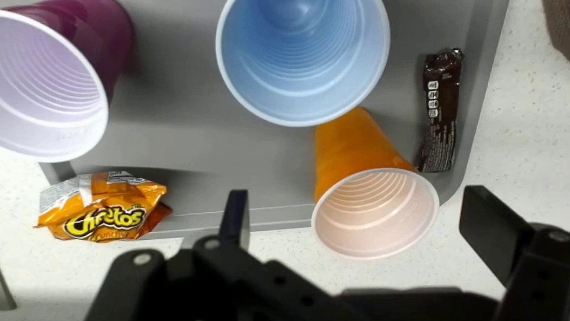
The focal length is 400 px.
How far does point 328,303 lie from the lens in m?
0.085

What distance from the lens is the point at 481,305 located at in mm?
94

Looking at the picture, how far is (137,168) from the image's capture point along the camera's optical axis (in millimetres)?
402

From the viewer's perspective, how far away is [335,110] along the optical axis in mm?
237

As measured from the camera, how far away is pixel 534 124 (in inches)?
15.14

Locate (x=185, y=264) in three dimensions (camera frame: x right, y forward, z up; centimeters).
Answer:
(-2.9, 11.5, -3.0)

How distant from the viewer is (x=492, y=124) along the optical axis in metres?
0.384

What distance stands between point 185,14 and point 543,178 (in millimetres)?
393

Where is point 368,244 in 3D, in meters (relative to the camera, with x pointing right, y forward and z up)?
(0.069, 0.326, -0.069)

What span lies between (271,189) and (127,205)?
5.78 inches

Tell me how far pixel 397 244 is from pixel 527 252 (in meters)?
0.213

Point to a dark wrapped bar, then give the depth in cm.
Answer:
(439,111), 35.2 cm

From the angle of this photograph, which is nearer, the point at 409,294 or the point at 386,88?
the point at 409,294

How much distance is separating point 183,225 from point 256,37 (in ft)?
0.817

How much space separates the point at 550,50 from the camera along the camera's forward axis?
1.123 ft

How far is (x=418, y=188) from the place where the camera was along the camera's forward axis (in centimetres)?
29.5

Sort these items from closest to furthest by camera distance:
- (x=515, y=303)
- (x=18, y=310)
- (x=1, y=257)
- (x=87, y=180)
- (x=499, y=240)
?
1. (x=515, y=303)
2. (x=499, y=240)
3. (x=87, y=180)
4. (x=1, y=257)
5. (x=18, y=310)

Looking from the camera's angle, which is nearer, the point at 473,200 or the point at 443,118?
the point at 473,200
